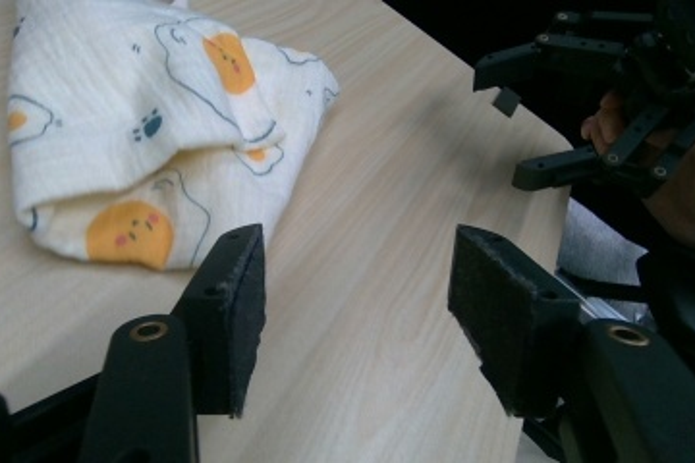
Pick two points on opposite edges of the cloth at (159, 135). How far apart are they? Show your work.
Real size ≈ 14.0 cm
Opposite edges: (10, 135), (315, 135)
Size in the image = 315 - 10 = 305 px
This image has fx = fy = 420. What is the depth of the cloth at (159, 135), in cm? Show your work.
Distance from the camera = focal length * real size / size in the image = 420 * 14.0 / 305 = 19.3 cm
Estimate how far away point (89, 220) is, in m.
0.17
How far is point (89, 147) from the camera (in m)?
0.17
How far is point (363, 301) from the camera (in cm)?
20.9
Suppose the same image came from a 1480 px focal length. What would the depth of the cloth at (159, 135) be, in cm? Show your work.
Distance from the camera = focal length * real size / size in the image = 1480 * 14.0 / 305 = 67.9 cm
